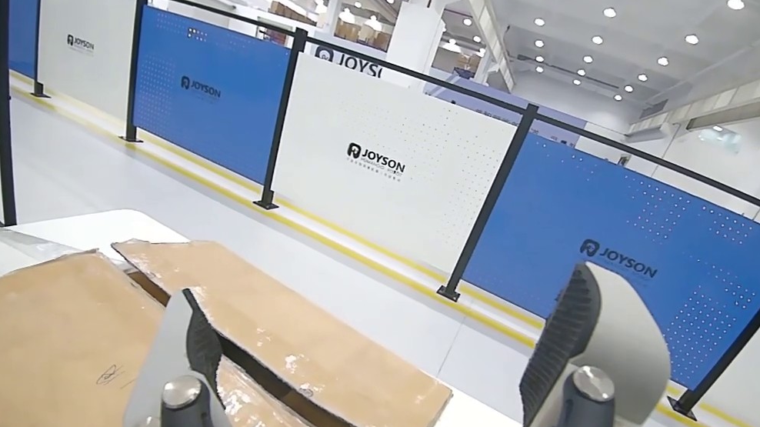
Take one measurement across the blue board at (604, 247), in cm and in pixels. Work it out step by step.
Actual span ≈ 138.6 cm
Edge pixels: (500, 197), (750, 318)
Apparent span = sqrt((750 - 500)^2 + (318 - 197)^2) = 278 px
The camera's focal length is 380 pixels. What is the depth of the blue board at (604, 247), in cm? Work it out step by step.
Depth = focal length * actual span / apparent span = 380 * 138.6 / 278 = 189.5 cm
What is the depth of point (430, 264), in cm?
240.1
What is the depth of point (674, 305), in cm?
191.4
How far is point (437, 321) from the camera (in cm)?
199.1
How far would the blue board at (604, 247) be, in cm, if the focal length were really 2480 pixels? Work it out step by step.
Depth = focal length * actual span / apparent span = 2480 * 138.6 / 278 = 1236.4 cm
